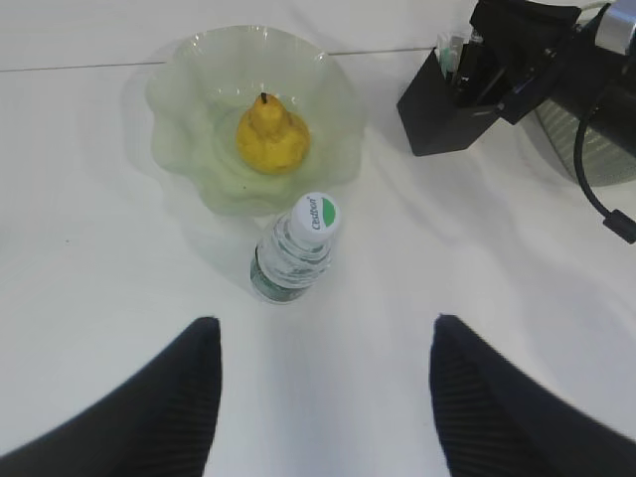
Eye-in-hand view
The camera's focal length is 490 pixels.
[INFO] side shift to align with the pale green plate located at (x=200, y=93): 130 mm to the left
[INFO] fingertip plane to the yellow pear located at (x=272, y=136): 364 mm
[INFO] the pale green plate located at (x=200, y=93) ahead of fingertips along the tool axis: 428 mm
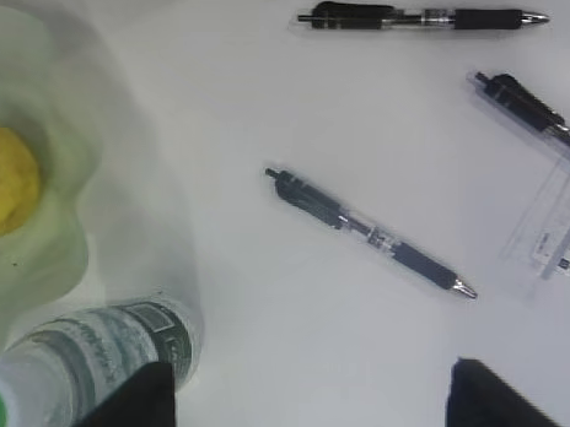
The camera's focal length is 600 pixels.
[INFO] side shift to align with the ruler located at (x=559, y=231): 147 mm to the right
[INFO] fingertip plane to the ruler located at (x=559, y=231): 230 mm
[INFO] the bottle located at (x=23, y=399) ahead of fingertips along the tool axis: 72 mm
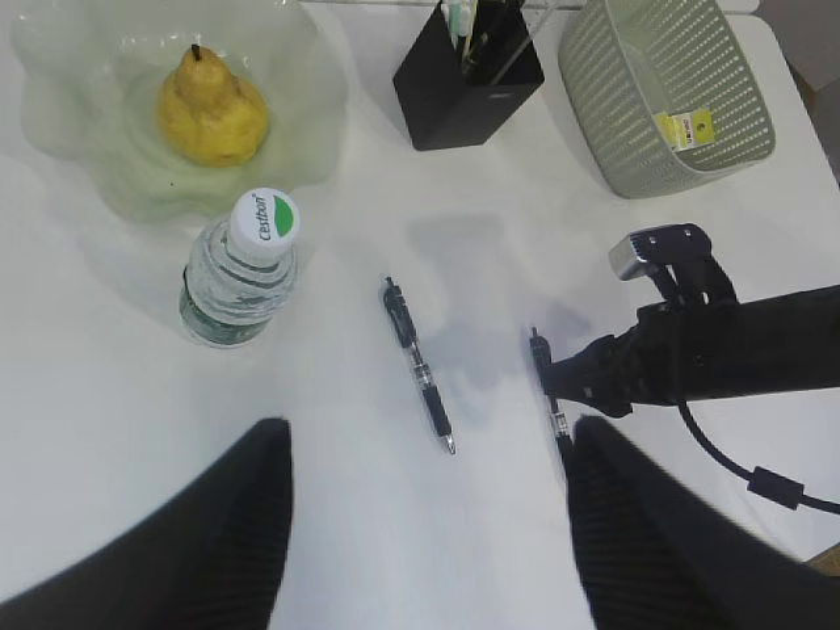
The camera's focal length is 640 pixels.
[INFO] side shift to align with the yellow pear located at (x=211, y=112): 145 mm to the left
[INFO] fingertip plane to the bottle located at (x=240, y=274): 212 mm
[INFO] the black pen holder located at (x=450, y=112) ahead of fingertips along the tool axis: 429 mm
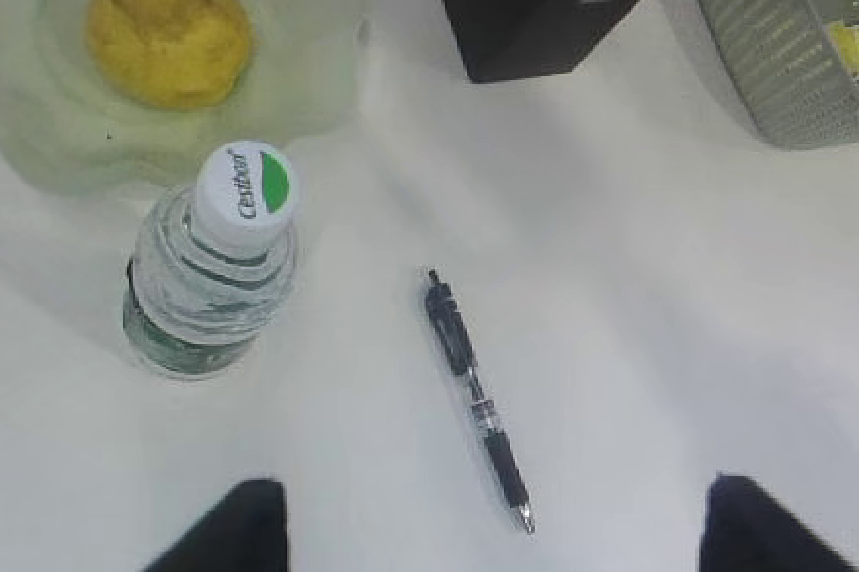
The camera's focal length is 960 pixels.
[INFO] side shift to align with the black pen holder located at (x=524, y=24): 18 mm to the right
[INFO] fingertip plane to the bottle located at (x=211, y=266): 211 mm
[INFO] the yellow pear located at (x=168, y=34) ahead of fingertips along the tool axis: 349 mm
